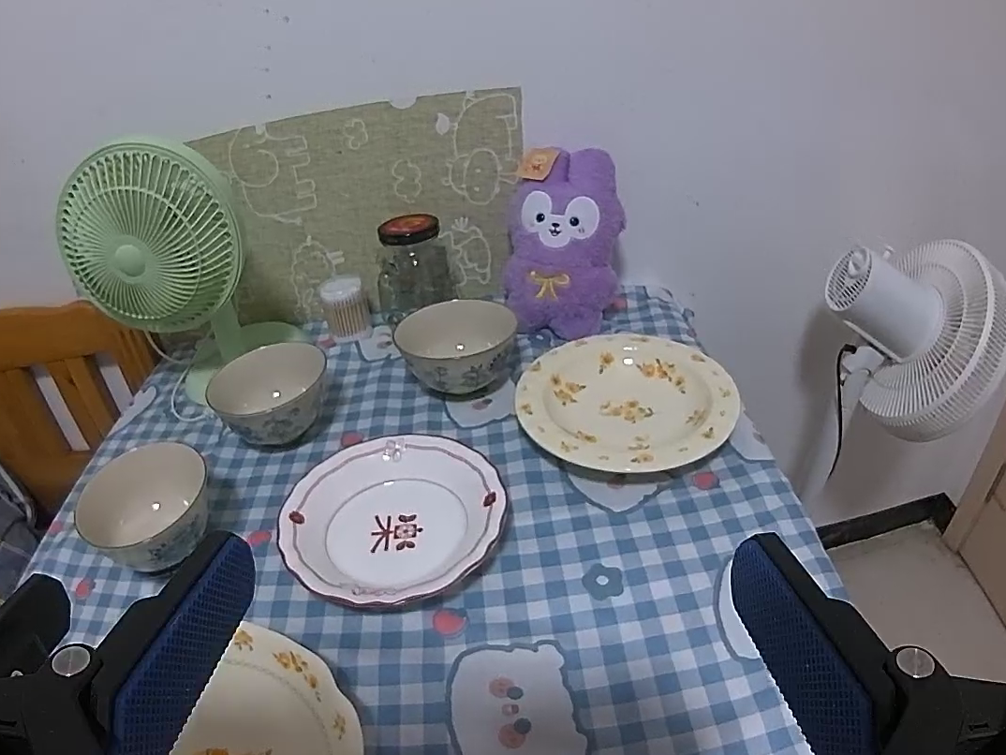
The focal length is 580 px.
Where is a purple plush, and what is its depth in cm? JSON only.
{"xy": [566, 218], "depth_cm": 62.7}
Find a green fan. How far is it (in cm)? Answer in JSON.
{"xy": [149, 227], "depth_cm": 45.7}
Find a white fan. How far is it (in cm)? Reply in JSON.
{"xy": [935, 311], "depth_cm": 58.8}
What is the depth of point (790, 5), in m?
0.560
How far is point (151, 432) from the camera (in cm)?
58.6
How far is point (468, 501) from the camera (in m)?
0.449
